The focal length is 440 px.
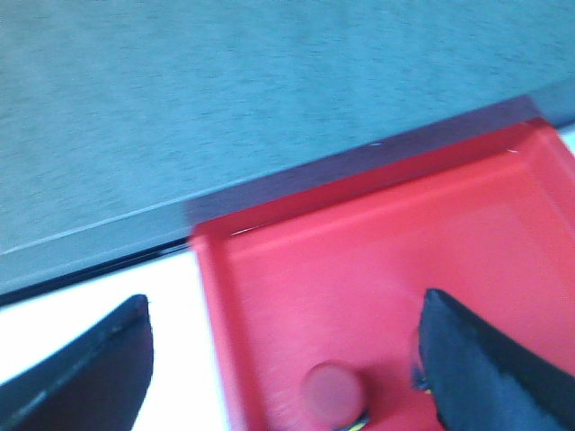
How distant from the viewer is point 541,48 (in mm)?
351

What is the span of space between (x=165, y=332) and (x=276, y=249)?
0.393 feet

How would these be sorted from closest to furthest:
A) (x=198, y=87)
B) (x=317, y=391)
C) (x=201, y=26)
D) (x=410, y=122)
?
(x=317, y=391), (x=410, y=122), (x=198, y=87), (x=201, y=26)

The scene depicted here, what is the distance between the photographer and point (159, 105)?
381 millimetres

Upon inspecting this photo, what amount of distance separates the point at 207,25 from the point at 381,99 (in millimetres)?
187

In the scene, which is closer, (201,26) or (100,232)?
(100,232)

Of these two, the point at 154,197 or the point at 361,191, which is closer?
the point at 154,197

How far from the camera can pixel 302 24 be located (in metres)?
0.403

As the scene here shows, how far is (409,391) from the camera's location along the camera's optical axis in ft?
1.089

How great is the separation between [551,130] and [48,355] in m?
0.476

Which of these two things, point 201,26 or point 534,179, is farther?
point 201,26

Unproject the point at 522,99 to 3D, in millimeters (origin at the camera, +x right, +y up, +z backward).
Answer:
(181, 81, -339)

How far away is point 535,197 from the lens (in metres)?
0.387

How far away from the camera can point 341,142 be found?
335mm

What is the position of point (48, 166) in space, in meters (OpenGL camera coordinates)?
(-0.194, 0.032, -0.367)

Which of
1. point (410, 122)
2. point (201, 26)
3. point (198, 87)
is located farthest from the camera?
point (201, 26)

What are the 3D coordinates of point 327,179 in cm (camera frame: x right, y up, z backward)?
(3.5, 2.1, -35.6)

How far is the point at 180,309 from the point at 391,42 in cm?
29.4

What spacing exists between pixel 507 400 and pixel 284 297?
12.31 inches

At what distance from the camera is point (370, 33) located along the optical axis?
15.16 inches

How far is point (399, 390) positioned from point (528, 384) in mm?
288

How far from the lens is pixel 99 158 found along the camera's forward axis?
1.190 feet

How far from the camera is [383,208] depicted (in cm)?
40.5
